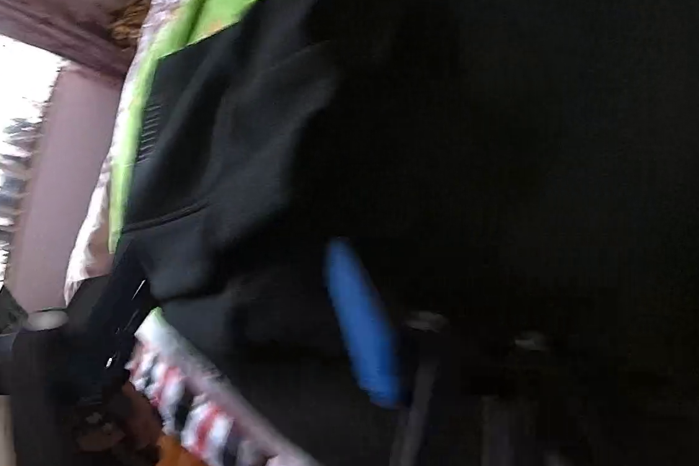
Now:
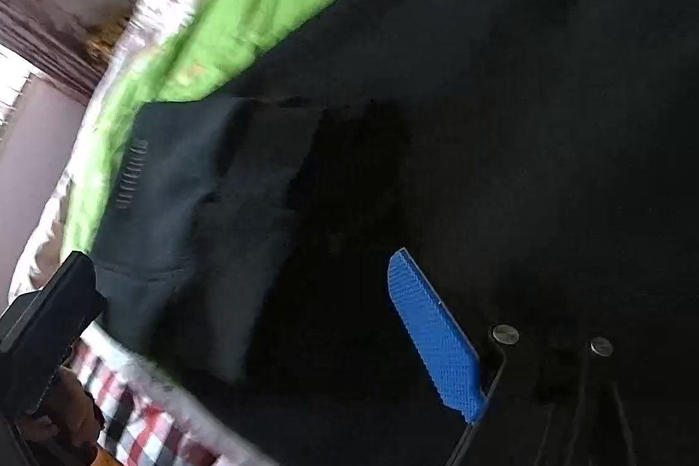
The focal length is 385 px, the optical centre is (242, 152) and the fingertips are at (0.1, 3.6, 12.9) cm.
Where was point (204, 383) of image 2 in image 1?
[247, 365]
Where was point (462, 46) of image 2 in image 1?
out of view
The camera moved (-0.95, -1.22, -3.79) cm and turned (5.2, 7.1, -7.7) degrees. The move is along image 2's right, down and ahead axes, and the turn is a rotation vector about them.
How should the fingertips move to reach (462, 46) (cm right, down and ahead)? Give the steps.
Match in image 1: out of view, so can't triangulate
Estimated depth ≈ 16.0 cm
Right of the camera ≈ 10.7 cm
Down from the camera ≈ -5.2 cm
Offset = (right, down, depth) − fingertips = (10.7, -5.2, 16.0) − (0.1, 3.6, 12.9) = (10.6, -8.8, 3.1) cm
Would closing now pinch that exact spot? no
